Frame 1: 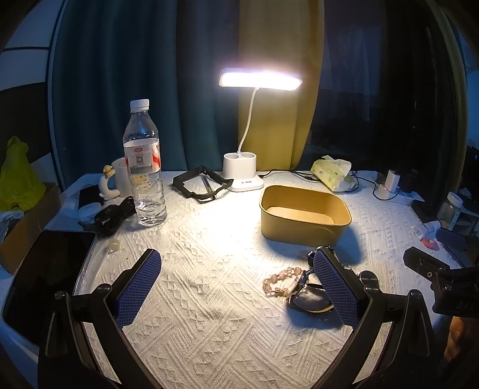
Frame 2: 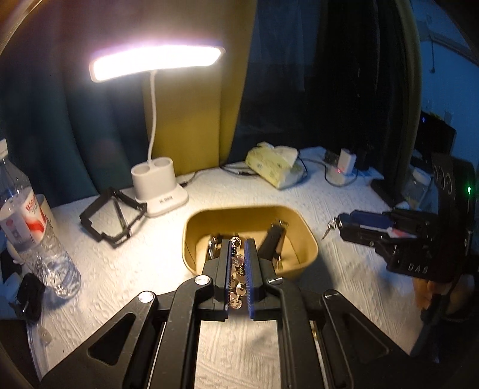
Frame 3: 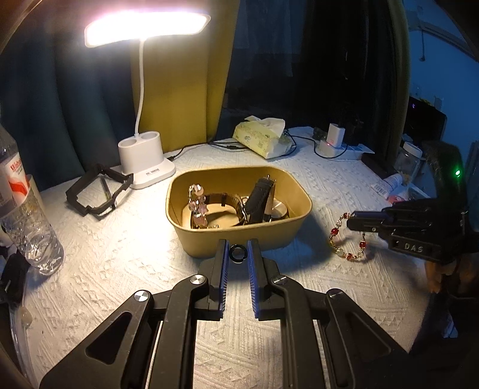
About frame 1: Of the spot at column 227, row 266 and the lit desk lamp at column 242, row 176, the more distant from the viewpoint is the lit desk lamp at column 242, row 176.
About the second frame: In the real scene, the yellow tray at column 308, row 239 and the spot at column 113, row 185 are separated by 41.8 centimetres, point to point.
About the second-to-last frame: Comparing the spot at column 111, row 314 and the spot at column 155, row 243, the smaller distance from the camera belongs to the spot at column 111, row 314.
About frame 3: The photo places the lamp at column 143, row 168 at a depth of 32.5 centimetres.
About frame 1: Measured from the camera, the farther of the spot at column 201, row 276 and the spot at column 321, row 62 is the spot at column 321, row 62.
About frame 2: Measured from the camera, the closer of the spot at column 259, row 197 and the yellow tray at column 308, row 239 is the yellow tray at column 308, row 239.
